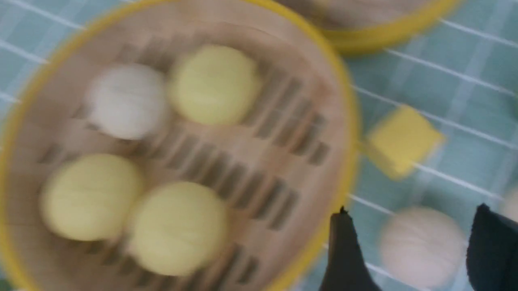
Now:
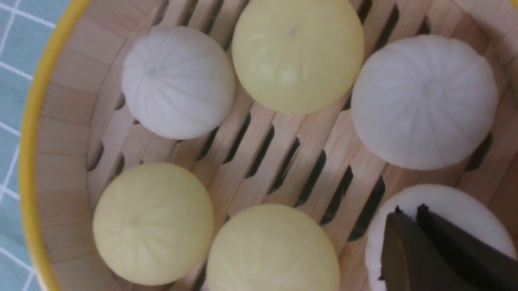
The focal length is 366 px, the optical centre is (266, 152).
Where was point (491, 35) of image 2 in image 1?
[332, 88]
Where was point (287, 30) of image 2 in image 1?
[210, 72]
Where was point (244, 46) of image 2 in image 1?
[181, 79]
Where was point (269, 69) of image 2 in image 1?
[197, 94]
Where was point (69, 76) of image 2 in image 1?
[47, 89]
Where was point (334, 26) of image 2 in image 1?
[239, 72]
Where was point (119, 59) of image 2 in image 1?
[85, 81]
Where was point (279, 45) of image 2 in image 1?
[204, 80]
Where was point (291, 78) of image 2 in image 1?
[211, 101]
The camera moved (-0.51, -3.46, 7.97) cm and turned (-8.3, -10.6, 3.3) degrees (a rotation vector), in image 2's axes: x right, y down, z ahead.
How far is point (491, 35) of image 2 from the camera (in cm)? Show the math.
Match in image 1: (332, 88)
Lens distortion: small
With the camera's turn undone = (332, 88) rotated by (8.3, 10.6, -3.3) degrees = (404, 20)
Shift in x = 404 - 491 = -87 px
Pixels from centre = 404 - 266 = 138 px
Depth = (focal length * move right - pixels from centre * move ahead) / shift = (366 * (-0.51) - 138 * 7.97) / (-87) = (-186.66 - 1099.86) / (-87) = -1286.52 / (-87) = 14.8 cm
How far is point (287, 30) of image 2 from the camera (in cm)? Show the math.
Match in image 1: (210, 72)
Lens distortion: small
With the camera's turn undone = (210, 72) rotated by (8.3, 10.6, -3.3) degrees = (271, 17)
Shift in x = 271 - 287 = -16 px
Pixels from centre = 271 - 266 = 5 px
Depth = (focal length * move right - pixels from centre * move ahead) / shift = (366 * (-0.51) - 5 * 7.97) / (-16) = (-186.66 - 39.85) / (-16) = -226.51 / (-16) = 14.2 cm
